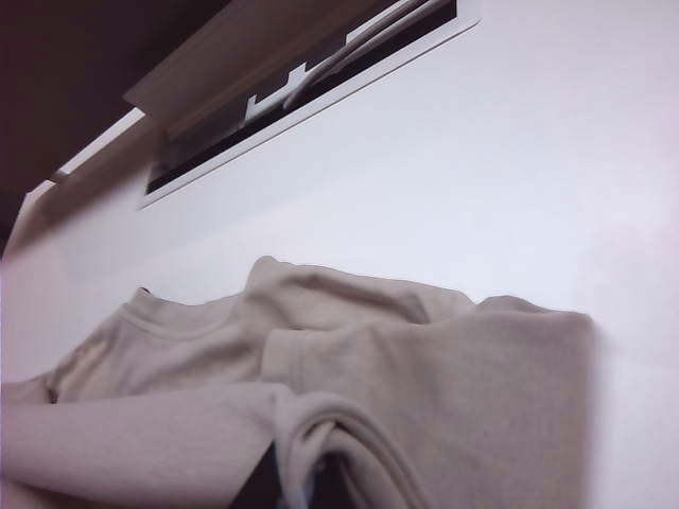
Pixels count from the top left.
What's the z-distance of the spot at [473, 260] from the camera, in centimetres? I'd say 22.2 cm.
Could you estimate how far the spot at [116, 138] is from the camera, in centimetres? I'd say 67.1 cm.
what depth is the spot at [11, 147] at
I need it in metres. 0.654 m.
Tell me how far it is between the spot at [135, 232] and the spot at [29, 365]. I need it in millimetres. approx 230 mm
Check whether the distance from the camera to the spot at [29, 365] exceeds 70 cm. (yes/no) No.
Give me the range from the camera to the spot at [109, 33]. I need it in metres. The spot at [109, 33] sits about 0.460 m away.
